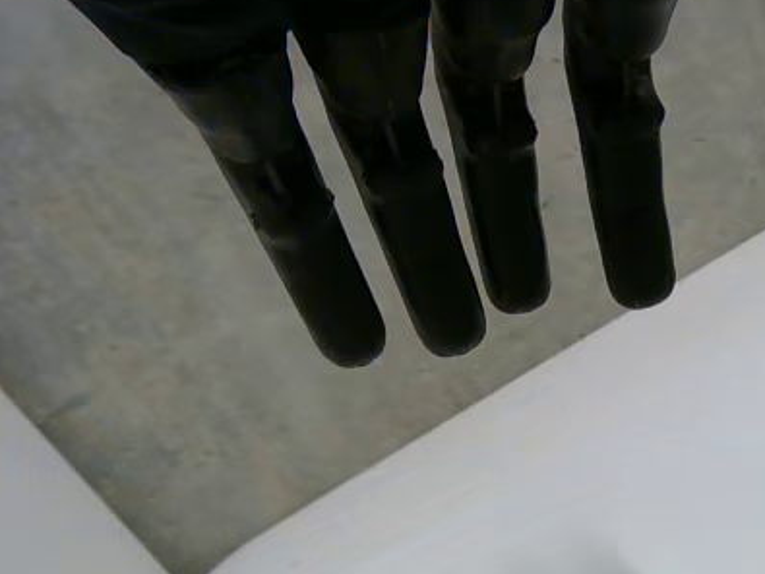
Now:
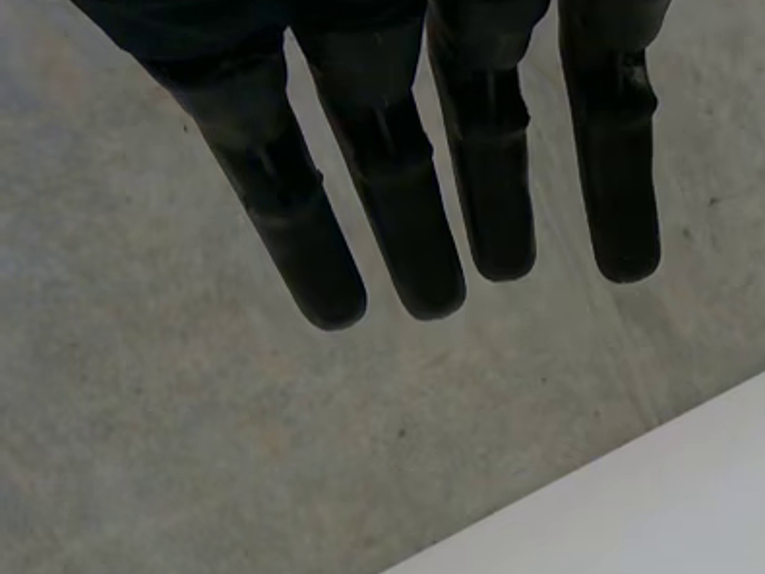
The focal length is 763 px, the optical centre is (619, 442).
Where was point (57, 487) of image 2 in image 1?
[159, 274]
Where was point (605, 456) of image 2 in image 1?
out of view
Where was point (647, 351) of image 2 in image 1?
out of view
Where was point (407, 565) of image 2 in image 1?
[561, 359]
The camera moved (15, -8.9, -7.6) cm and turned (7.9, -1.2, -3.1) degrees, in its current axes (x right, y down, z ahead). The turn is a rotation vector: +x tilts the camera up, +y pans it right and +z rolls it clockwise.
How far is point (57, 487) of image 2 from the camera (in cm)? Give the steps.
In image 1: (159, 274)
Lens distortion: too large to triangulate
Depth by eye ≈ 57.2 cm
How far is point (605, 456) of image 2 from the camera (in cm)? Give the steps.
In image 1: out of view, so can't triangulate
Depth by eye ≈ 70.0 cm
